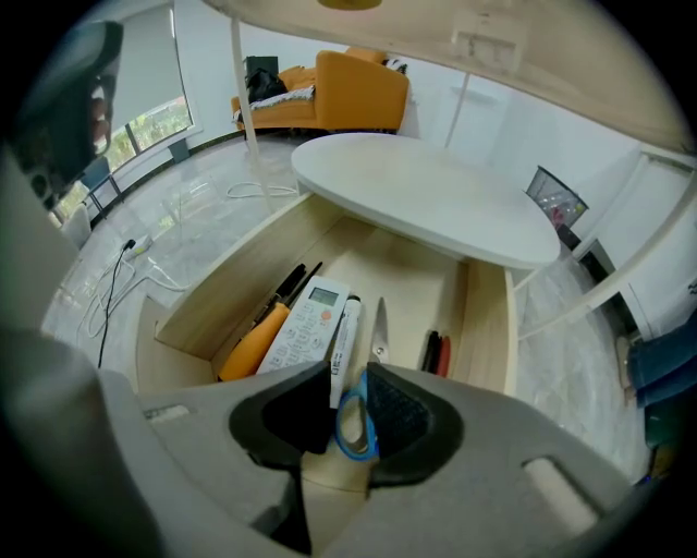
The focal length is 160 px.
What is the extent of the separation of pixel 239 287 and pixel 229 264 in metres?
0.03

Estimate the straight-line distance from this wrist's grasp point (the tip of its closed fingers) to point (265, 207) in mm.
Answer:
515

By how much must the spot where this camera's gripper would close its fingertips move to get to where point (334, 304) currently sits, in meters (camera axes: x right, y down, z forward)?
(-0.009, -0.027, 0.060)

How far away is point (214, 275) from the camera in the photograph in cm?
11.4

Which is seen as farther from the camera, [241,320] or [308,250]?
[308,250]

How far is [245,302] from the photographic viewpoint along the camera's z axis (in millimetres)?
161

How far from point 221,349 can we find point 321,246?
18.2cm

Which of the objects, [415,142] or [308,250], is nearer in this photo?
[308,250]

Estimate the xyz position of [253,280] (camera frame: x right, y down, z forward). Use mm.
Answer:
(-103, 1, 159)

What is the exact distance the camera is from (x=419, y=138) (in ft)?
2.98

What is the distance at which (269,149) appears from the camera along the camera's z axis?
96.4cm

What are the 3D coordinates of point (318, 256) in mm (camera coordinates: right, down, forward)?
(-44, -31, 223)

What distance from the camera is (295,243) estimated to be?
194 mm

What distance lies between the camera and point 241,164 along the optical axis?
0.80 m

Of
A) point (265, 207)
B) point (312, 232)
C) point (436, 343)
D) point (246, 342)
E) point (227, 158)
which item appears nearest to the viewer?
point (246, 342)

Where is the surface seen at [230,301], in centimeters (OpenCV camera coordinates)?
(-12.0, 2.2, 14.1)

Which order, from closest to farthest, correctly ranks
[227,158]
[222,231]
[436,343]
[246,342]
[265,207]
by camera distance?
[246,342] → [436,343] → [222,231] → [265,207] → [227,158]

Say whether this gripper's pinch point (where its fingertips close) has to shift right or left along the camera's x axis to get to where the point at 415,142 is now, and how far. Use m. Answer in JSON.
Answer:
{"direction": "right", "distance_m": 0.167}

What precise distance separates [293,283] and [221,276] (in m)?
0.08

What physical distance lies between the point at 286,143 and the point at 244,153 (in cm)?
35.6

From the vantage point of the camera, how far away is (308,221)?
197mm

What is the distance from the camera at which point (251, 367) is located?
0.13 metres

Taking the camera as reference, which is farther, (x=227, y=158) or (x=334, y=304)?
(x=227, y=158)

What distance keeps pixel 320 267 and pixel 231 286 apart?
109 mm

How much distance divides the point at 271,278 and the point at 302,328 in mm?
76

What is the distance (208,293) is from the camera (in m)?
0.12
